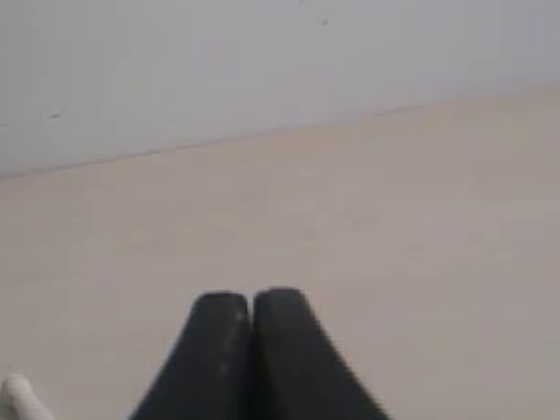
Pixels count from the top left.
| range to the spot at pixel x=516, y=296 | 500 mm |
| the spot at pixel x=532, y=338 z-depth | 470 mm |
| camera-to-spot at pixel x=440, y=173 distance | 623 mm |
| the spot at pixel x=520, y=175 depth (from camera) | 608 mm |
